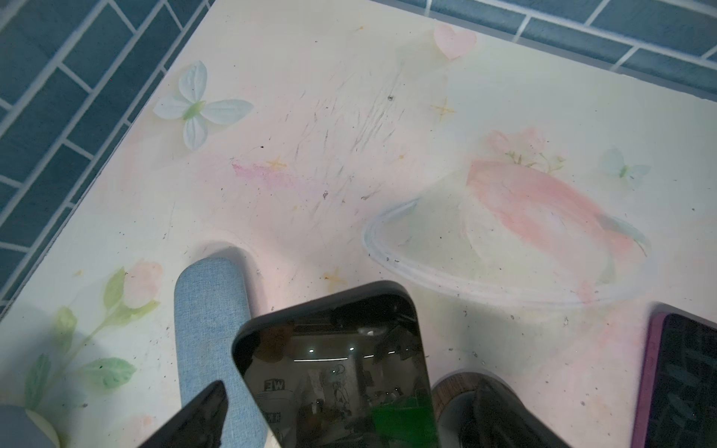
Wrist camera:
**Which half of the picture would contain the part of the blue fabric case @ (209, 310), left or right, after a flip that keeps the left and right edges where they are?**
left

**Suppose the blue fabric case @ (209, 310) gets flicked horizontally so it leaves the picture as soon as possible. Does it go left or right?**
left

